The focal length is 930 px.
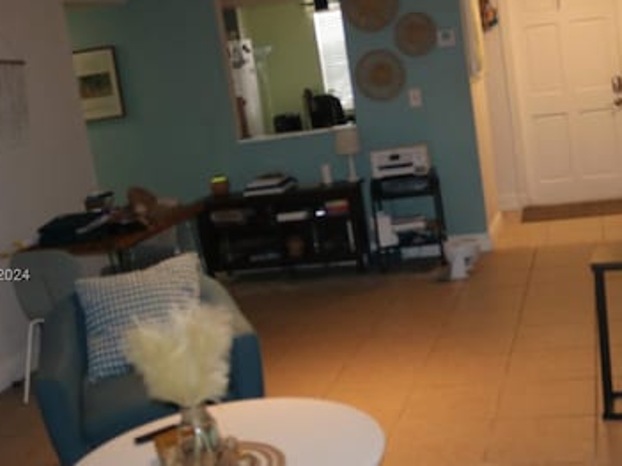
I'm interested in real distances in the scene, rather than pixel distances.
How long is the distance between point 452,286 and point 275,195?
1480mm

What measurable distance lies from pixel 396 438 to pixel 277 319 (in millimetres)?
2199

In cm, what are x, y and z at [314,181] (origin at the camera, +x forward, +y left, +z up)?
(700, -3, 38)

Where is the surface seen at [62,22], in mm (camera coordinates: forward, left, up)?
(6190, 1598, 1360)

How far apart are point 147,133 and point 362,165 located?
67.2 inches

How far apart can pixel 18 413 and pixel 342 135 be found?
2.94 metres

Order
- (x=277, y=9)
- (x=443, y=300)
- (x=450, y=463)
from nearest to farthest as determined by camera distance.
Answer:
1. (x=450, y=463)
2. (x=443, y=300)
3. (x=277, y=9)

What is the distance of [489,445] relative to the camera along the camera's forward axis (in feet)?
11.2

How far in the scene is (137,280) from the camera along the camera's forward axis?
141 inches

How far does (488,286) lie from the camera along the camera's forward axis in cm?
572

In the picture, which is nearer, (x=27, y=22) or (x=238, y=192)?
(x=27, y=22)

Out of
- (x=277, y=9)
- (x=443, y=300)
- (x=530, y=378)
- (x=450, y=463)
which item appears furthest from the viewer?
(x=277, y=9)

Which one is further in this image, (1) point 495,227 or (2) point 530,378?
(1) point 495,227

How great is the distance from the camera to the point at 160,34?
23.2 feet

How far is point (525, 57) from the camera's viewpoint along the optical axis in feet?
26.0

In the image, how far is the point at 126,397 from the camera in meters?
3.26

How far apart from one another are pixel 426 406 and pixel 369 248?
283 cm

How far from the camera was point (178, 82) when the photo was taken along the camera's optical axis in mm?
7116

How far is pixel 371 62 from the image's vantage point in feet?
21.7

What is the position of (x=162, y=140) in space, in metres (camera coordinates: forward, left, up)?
(7.23, 1.13, 0.70)

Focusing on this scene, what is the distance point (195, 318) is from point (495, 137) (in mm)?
6255

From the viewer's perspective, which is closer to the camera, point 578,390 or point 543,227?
point 578,390

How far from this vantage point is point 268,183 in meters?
6.65
